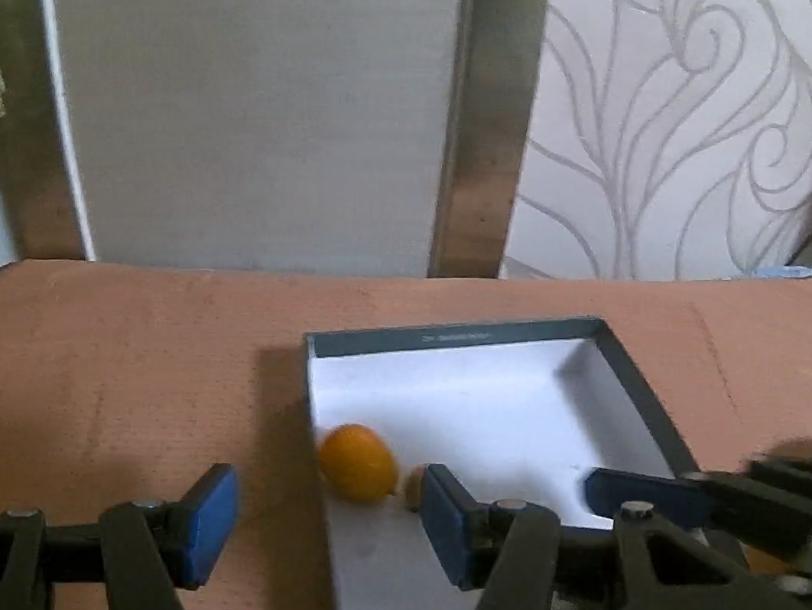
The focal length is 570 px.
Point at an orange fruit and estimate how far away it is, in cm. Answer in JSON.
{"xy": [357, 461], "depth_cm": 24.2}
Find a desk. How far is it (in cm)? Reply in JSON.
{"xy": [66, 384], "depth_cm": 30.8}
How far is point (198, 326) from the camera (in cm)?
35.3
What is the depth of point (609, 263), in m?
0.526
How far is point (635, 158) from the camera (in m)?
0.453
